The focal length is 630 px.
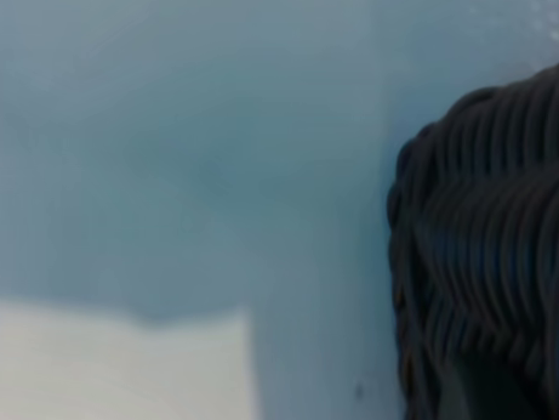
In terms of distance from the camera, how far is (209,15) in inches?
4.02

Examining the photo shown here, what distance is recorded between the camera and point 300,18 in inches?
4.27

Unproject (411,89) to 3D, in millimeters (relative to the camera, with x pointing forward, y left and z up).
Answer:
(119, -25, 23)

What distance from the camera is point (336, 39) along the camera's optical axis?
112 mm

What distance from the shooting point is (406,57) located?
0.118 meters

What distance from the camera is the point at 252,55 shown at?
0.107 meters

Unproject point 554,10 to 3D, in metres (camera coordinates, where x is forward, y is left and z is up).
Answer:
(0.130, -0.056, 0.041)

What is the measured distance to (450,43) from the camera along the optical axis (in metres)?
0.121

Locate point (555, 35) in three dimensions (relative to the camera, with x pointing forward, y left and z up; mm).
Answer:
(131, -56, 36)

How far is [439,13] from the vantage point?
0.119 metres

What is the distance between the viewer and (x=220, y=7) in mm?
103

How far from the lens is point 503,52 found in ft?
0.415
